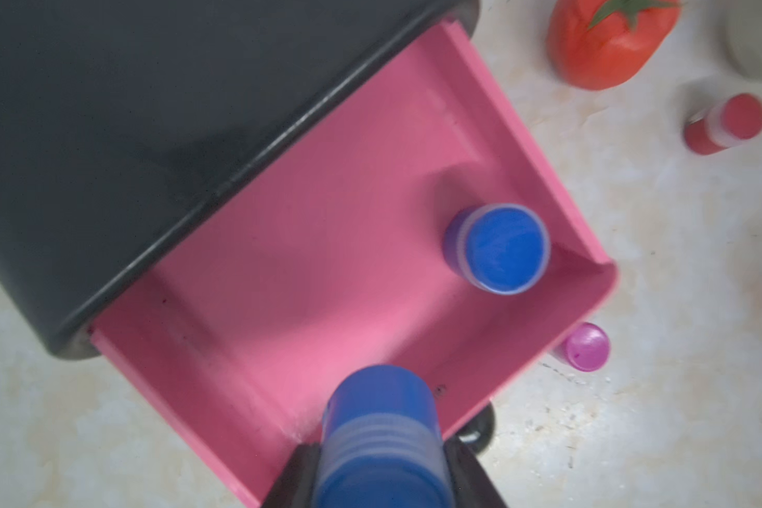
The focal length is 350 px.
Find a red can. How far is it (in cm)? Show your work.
Location: (732, 121)
Endpoints: (715, 105), (735, 145)
Size in pixels = sqrt((735 - 715)^2 + (145 - 105)^2) = 45 px
Actual size ≈ 3.1 cm
Distance = focal length * actual size / size in pixels = 350 * 3.1 / 45 = 24.1 cm
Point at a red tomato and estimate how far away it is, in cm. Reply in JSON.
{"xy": [611, 22], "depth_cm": 22.4}
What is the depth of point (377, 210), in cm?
16.2
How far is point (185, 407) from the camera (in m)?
0.138
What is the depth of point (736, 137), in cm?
25.0
